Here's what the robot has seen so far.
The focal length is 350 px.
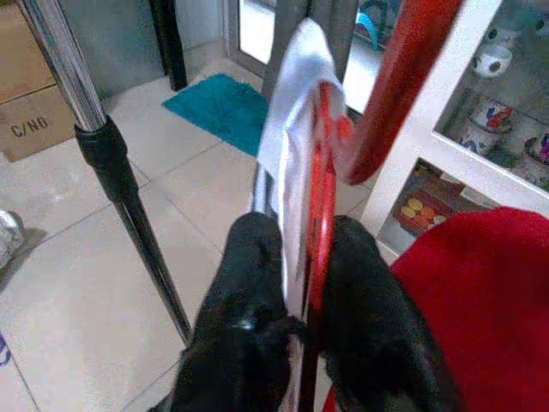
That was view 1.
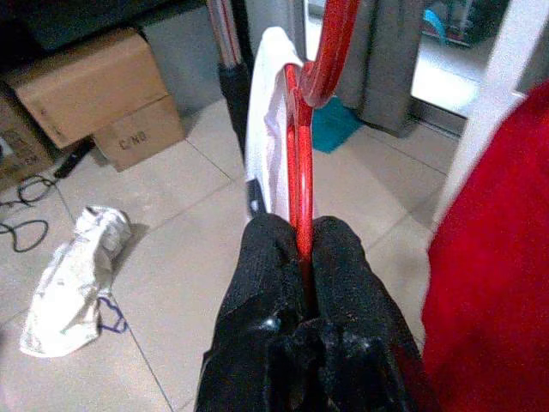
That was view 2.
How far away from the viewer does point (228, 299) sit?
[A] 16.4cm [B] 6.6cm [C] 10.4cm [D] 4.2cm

B

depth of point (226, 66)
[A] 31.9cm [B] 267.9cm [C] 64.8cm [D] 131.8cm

A

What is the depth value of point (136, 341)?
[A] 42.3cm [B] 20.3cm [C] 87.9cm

C

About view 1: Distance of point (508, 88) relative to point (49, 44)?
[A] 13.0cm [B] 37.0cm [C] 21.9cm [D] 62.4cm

D

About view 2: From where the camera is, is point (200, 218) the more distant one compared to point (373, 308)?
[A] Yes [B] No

A

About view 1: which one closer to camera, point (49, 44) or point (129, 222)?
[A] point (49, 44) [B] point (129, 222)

A

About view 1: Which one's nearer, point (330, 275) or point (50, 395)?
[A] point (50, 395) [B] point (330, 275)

B

